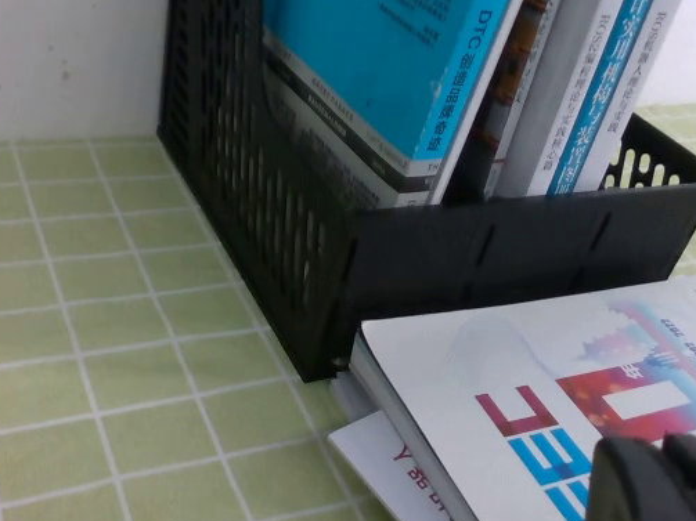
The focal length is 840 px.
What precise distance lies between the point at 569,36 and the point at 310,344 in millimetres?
192

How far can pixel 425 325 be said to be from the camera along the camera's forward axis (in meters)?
0.43

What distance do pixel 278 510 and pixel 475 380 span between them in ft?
0.37

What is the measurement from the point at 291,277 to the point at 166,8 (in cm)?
23.4

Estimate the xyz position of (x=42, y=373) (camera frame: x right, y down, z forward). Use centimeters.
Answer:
(-14.9, 5.5, 40.9)

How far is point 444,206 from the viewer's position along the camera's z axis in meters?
0.40

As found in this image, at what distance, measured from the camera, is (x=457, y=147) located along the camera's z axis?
0.39 metres

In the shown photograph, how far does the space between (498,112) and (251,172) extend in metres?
0.14

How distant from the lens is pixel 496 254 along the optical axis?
0.44 metres

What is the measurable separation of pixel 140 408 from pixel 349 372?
0.11 metres

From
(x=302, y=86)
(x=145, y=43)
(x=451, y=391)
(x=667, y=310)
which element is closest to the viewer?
(x=451, y=391)

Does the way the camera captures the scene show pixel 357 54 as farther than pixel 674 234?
No

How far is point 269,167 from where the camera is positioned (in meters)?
0.45

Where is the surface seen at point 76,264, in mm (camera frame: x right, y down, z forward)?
(-155, 2, 481)

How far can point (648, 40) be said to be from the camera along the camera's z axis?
40.5 cm

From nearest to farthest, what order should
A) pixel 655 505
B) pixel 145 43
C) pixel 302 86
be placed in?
1. pixel 655 505
2. pixel 302 86
3. pixel 145 43

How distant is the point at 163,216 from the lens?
53.6cm

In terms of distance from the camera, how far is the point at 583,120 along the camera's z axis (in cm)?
41.8

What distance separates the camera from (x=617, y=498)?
3.98 inches

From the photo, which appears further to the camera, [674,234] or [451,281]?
[674,234]

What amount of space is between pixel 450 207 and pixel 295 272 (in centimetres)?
9.1

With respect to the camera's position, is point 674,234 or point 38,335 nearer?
point 38,335

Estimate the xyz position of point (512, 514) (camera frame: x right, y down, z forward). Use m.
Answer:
(0.068, 0.105, 0.348)
